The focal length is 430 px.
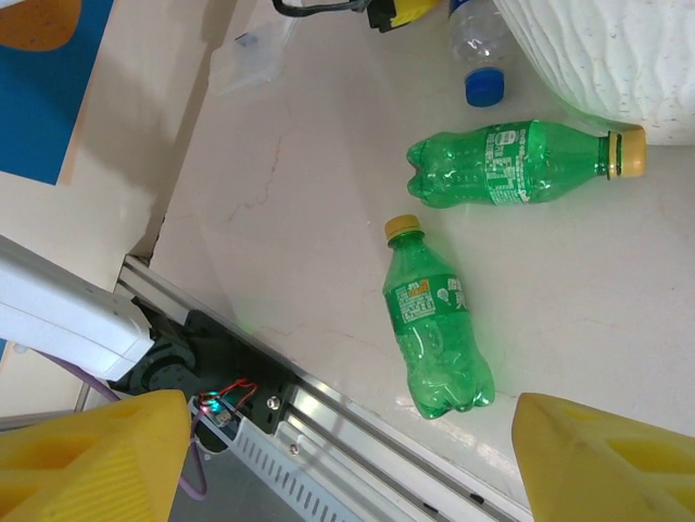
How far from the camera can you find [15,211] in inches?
21.95

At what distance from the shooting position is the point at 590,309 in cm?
30.2

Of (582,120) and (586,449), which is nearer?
(586,449)

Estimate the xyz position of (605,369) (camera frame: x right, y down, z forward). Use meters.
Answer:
(0.179, 0.074, 0.291)

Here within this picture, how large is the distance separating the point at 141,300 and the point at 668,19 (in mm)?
658

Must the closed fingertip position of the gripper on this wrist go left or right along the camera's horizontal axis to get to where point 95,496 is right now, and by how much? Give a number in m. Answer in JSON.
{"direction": "left", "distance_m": 0.038}

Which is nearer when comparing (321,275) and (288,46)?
(321,275)

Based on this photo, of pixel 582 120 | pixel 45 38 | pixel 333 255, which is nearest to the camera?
pixel 582 120

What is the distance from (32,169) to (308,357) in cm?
45.1

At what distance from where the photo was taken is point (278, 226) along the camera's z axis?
19.61 inches

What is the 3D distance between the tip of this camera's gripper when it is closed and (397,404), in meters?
0.300

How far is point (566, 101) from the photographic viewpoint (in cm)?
30.1

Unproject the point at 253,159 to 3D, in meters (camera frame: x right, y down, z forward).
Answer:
(-0.117, -0.130, 0.545)

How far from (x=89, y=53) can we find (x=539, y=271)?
62.1 centimetres

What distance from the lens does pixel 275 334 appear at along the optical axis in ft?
1.555

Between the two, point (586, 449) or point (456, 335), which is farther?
point (456, 335)

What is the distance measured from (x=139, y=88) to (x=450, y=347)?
59.6 centimetres

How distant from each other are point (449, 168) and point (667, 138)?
0.460ft

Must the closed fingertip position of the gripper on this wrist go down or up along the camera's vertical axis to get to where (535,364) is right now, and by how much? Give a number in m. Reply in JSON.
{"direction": "down", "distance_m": 0.044}

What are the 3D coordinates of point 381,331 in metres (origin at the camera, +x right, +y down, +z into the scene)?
(0.034, 0.065, 0.397)

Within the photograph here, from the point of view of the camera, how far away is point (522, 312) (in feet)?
1.075

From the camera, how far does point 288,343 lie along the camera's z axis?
46.1cm

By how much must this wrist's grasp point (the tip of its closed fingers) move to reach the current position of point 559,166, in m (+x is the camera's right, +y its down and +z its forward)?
(0.142, -0.096, 0.189)

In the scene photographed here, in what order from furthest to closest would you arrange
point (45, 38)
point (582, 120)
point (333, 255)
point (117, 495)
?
point (45, 38), point (333, 255), point (582, 120), point (117, 495)

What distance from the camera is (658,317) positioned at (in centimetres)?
27.8

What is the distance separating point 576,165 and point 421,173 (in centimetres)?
11.0

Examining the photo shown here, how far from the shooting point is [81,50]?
56.2 cm
